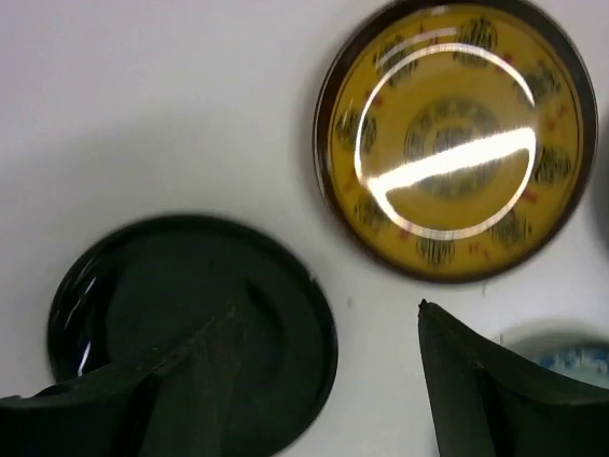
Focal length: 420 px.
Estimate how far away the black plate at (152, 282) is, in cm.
22.1
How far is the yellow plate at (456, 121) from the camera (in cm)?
23.3
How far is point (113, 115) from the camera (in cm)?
21.3
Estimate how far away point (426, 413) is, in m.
0.266
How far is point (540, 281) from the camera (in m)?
0.256
